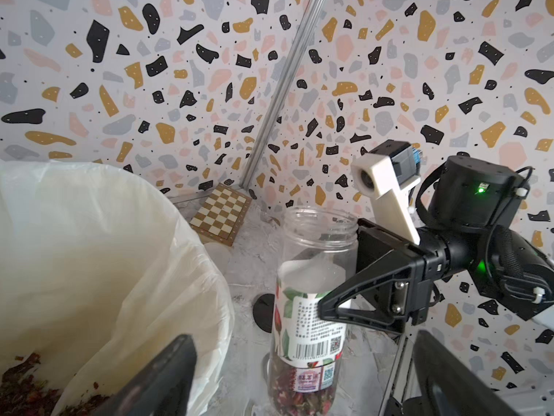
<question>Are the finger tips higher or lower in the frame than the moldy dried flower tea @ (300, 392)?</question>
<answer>In the frame, the finger tips appear higher than the moldy dried flower tea @ (300, 392).</answer>
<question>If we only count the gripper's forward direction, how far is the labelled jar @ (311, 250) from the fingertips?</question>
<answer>Roughly 10.2 cm ahead of the tips.</answer>
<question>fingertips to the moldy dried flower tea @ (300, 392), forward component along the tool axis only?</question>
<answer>Roughly 5.3 cm.</answer>
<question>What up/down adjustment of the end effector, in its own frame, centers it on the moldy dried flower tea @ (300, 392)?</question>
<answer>It's 13.0 cm down in the gripper's frame.</answer>
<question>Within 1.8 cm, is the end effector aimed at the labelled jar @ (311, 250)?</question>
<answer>no</answer>
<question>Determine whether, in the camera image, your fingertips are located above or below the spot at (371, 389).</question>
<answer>In the camera image, the fingertips are above the spot at (371, 389).</answer>
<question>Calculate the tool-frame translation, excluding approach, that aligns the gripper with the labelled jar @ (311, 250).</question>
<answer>It's 0.5 cm right and 3.4 cm down.</answer>
